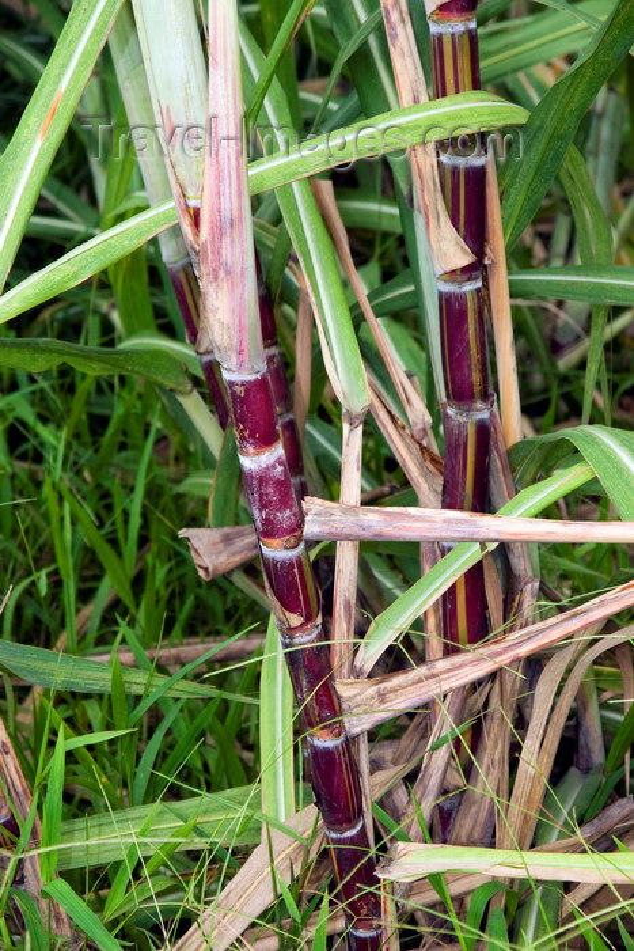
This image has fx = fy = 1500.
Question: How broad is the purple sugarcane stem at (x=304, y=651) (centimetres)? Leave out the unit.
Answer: 3.0

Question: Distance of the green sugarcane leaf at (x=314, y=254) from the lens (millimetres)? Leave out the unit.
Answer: 1206

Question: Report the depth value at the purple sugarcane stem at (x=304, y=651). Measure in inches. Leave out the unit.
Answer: 46.0

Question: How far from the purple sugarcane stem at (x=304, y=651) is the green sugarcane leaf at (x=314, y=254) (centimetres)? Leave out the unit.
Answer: 31.7

